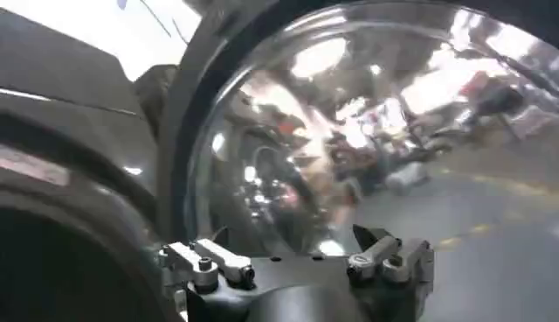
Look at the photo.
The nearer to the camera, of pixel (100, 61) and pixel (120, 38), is pixel (100, 61).
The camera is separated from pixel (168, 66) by 64.6 cm.
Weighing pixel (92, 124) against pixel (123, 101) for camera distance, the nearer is pixel (92, 124).
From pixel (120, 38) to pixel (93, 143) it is 158.8 cm.
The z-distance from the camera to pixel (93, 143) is 37.1 cm.
